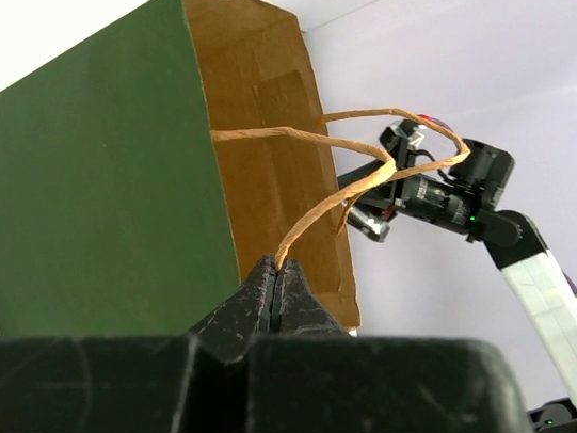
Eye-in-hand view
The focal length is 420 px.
1. Camera-to-point at (22, 165) range? (Unit: centimetres)
25.2 centimetres
2. So how much further back is the point at (172, 314) than the point at (435, 398), then? (Unit: centimetres)
17.5 centimetres
3. Let me know the depth of the point at (82, 306). (Unit: centimetres)
24.9 centimetres
4. Which has more distance from the camera: the point at (29, 36) or the point at (343, 320)?
The point at (29, 36)
5. What distance is the point at (274, 176) from the camera at? (Unit: centimetres)
29.7 centimetres
